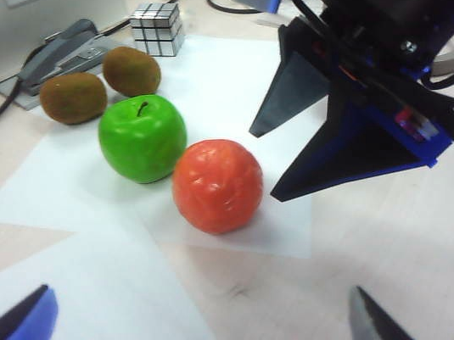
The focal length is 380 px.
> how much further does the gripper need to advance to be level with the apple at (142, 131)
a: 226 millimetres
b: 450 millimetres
a
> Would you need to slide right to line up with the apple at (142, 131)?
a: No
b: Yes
a
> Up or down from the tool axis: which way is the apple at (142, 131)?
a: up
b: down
b
